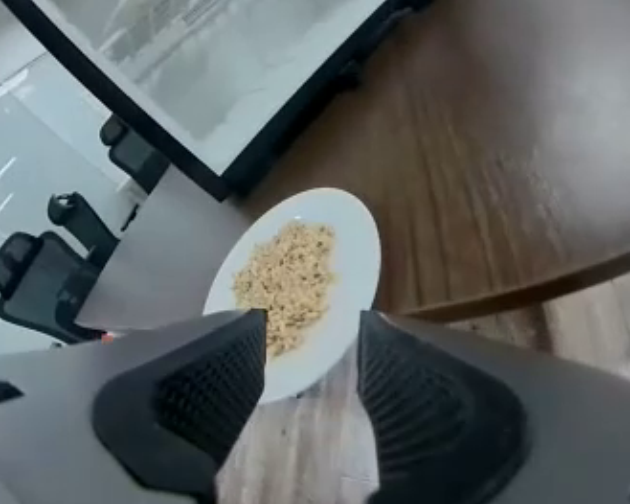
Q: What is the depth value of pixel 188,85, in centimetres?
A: ~39.7cm
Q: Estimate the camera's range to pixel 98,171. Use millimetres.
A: ~2503mm
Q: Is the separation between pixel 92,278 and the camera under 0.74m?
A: No
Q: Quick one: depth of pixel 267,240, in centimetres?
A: ~23.1cm
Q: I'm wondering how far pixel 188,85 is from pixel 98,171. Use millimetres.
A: ~2965mm
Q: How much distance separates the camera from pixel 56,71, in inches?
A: ~83.3in
